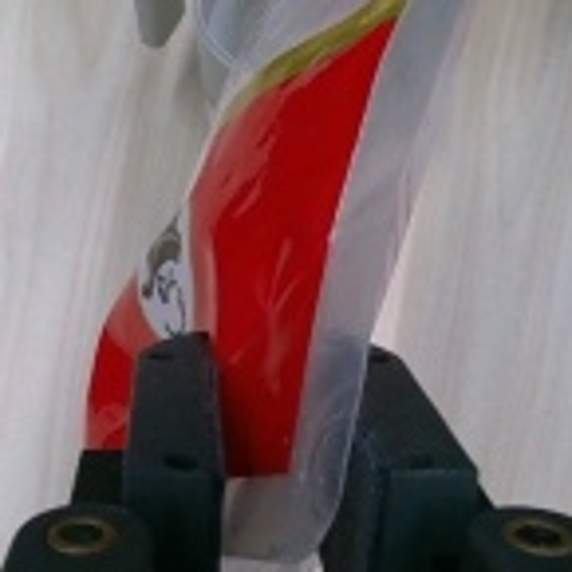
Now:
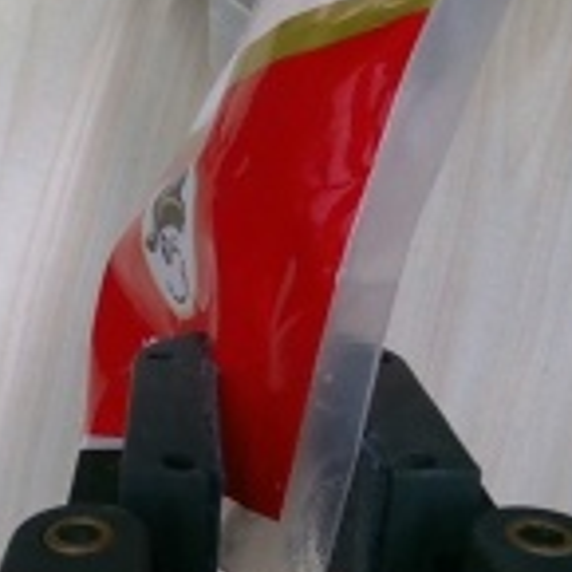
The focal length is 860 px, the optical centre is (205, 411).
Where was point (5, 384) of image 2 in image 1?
[54, 463]
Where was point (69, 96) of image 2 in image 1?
[87, 189]
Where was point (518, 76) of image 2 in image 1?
[507, 129]
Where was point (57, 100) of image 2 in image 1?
[76, 194]
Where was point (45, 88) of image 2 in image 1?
[65, 184]
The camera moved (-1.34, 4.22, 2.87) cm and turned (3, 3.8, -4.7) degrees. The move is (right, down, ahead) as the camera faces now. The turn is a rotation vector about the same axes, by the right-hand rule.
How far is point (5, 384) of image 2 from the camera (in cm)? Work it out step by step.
Match in image 1: (54, 463)
Lens distortion: small
With the camera's turn undone = (54, 463) rotated by (-3, -3.8, 4.7) degrees = (-12, 494)
Shift in y = 494 - 384 = 110 px
Pixels from centre = 494 - 411 = 83 px
Depth = (focal length * move down - pixels from centre * move ahead) / shift = (860 * 4.22 - 83 * 2.87) / 110 = (3629.2 - 238.21) / 110 = 3390.99 / 110 = 30.8 cm
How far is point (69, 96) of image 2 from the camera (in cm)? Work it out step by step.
Match in image 1: (87, 189)
Lens distortion: small
With the camera's turn undone = (87, 189) rotated by (-3, -3.8, 4.7) degrees = (47, 223)
Shift in y = 223 - 96 = 127 px
Pixels from centre = 223 - 411 = -188 px
Depth = (focal length * move down - pixels from centre * move ahead) / shift = (860 * 4.22 - (-188) * 2.87) / 127 = (3629.2 - (-539.56)) / 127 = 4168.76 / 127 = 32.8 cm
